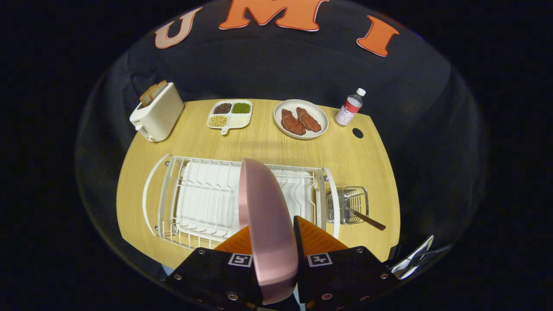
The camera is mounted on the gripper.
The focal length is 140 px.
Question: Ranking the pink plate located at (268, 224) and the table located at (268, 144) by distance from the camera, which comes out farther?
Answer: the table

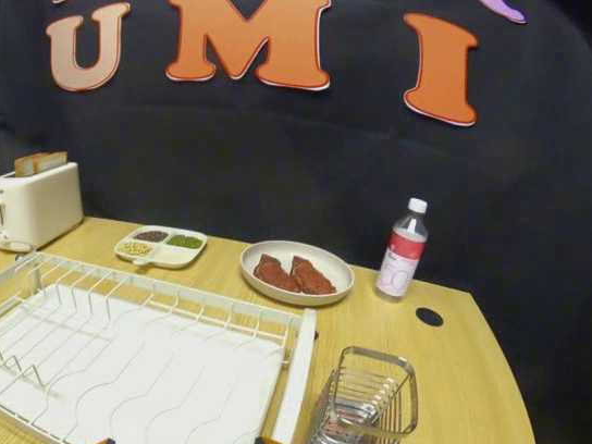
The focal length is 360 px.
Question: Ranking pixel (49, 164) and pixel (306, 210) by distance from the camera, which comes out farther?
Answer: pixel (306, 210)

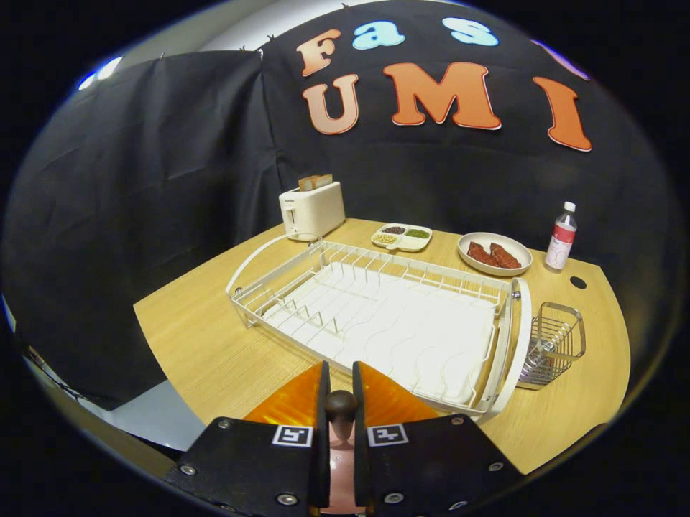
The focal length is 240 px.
Question: Ranking the spoon located at (341, 408) and the white toaster located at (312, 210) by distance from the camera, which comes out farther?
Answer: the white toaster

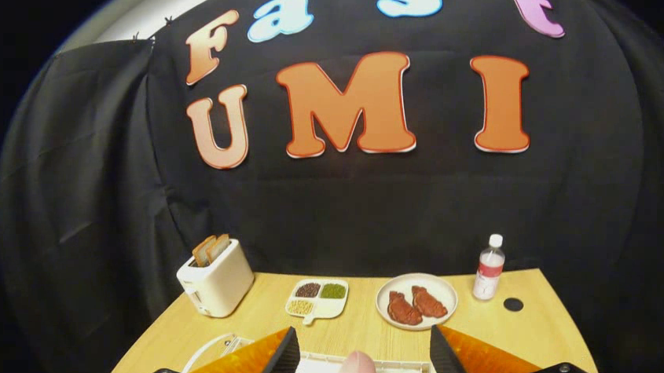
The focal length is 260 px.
Question: Ranking the white toaster located at (216, 278) and the light wooden tabletop located at (544, 324) by distance from the camera, which comes out farther?
Answer: the white toaster

